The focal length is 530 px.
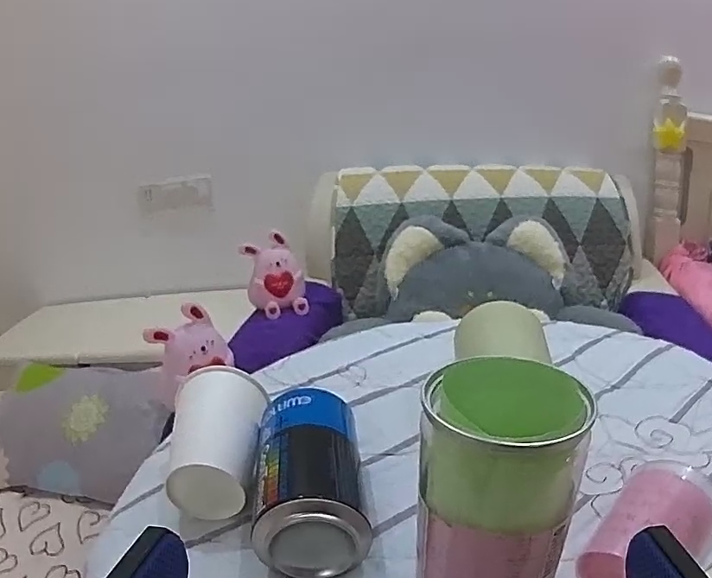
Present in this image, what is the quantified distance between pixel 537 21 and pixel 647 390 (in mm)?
1022

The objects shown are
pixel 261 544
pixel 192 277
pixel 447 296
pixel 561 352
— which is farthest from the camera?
pixel 192 277

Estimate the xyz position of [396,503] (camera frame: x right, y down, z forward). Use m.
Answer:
(0.024, 0.134, 0.314)

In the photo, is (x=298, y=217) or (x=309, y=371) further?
(x=298, y=217)

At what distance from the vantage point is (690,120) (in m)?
1.054

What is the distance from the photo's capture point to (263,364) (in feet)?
2.781

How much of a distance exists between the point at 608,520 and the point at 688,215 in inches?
47.71

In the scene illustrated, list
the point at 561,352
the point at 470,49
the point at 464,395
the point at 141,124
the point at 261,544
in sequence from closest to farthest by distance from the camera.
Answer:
the point at 464,395 → the point at 261,544 → the point at 561,352 → the point at 470,49 → the point at 141,124

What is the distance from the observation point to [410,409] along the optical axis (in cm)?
41.5

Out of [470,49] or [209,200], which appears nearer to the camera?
[470,49]

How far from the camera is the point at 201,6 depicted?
1.220 m

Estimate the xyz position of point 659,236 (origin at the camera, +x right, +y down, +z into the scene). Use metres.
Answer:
(0.745, -0.157, 1.172)

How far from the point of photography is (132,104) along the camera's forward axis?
4.416ft

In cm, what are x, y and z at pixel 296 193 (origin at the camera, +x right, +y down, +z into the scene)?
(-15.4, -25.0, 136.6)

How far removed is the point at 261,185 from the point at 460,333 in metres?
1.058

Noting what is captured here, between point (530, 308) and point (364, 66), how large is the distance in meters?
0.703

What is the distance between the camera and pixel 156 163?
1.399 m

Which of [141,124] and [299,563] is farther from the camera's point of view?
[141,124]

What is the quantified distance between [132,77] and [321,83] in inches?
21.46

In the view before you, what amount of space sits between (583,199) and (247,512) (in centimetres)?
102.6

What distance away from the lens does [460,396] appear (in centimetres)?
20.1

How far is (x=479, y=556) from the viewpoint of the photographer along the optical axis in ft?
0.597

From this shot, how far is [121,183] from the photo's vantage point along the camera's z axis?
1439 mm
